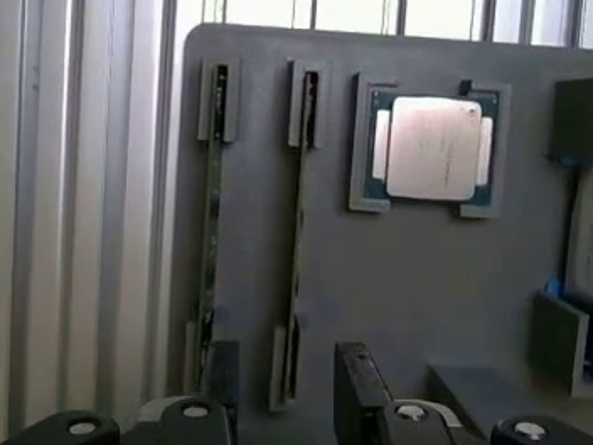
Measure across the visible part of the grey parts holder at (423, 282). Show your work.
Physical span ~ 17.1 cm
Edges: (175, 242), (558, 268)
Span in pixels = sqrt((558 - 175)**2 + (268 - 242)**2) = 384 px
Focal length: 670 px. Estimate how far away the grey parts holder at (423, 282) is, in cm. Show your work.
Depth = focal length * physical span / span in pixels = 670 * 17.1 / 384 = 29.8 cm
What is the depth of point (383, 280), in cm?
29.2
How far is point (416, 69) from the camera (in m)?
0.286
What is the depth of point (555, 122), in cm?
28.5
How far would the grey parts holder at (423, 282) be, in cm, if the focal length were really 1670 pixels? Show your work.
Depth = focal length * physical span / span in pixels = 1670 * 17.1 / 384 = 74.4 cm
